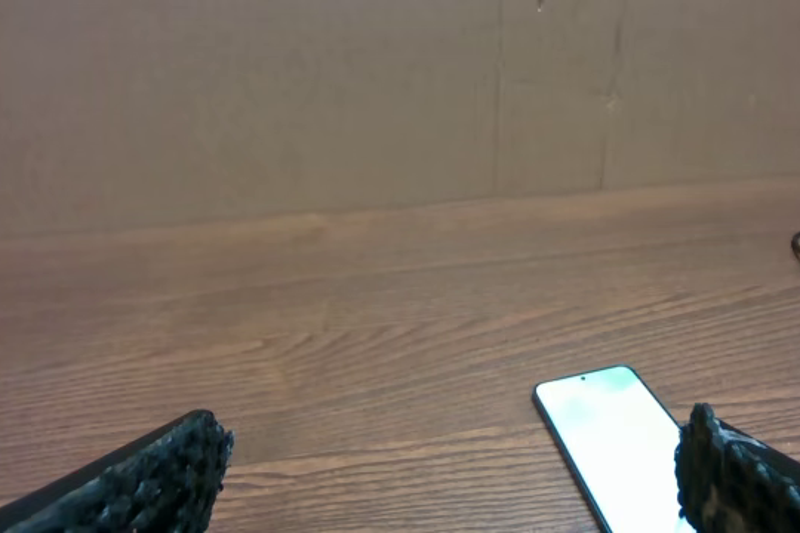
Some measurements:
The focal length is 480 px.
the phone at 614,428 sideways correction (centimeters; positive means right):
+9.5
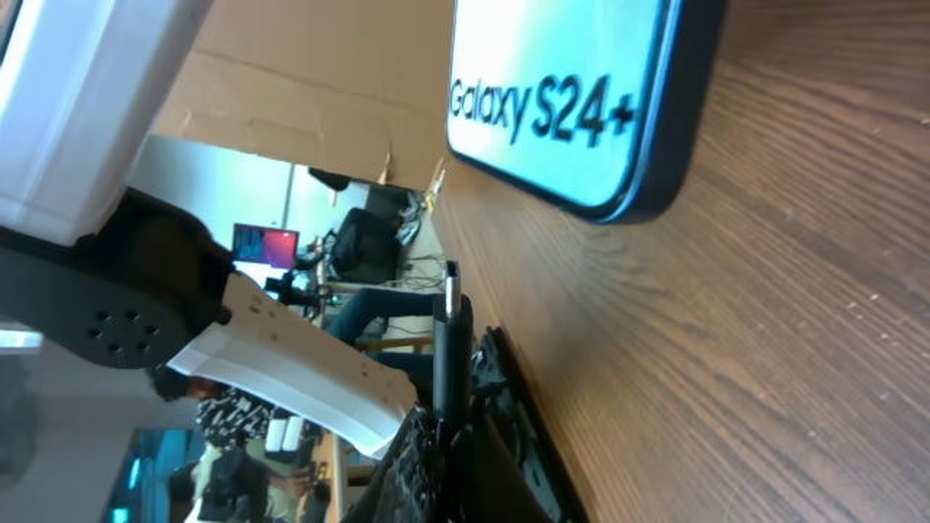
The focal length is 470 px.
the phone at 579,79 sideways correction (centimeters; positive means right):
+1.6
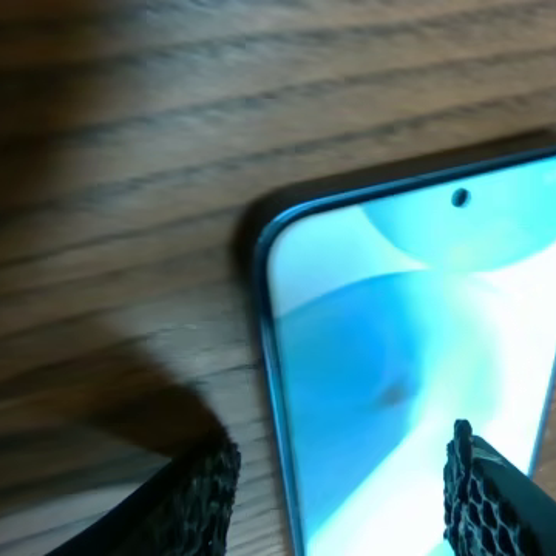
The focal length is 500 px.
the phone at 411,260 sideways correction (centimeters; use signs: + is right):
+1.2
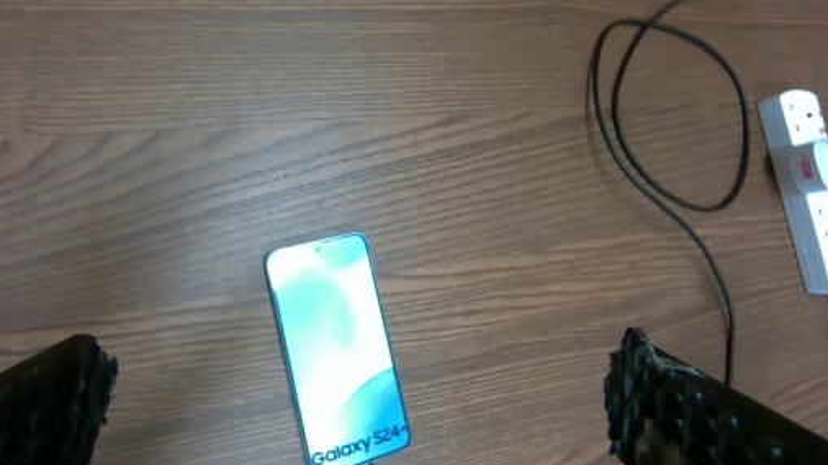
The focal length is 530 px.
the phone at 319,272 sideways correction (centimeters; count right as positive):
-3.3
